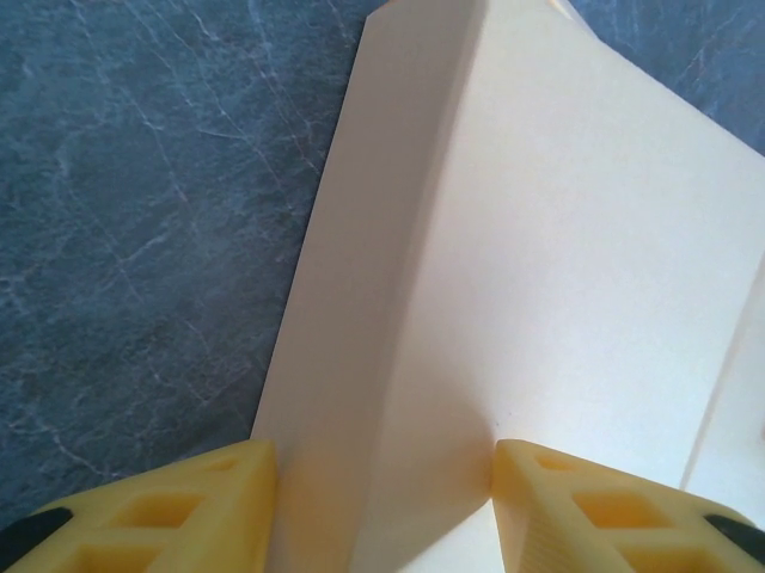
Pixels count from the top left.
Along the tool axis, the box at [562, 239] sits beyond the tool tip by 2 centimeters.
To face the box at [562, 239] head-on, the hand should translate 4 centimeters right and 4 centimeters up.
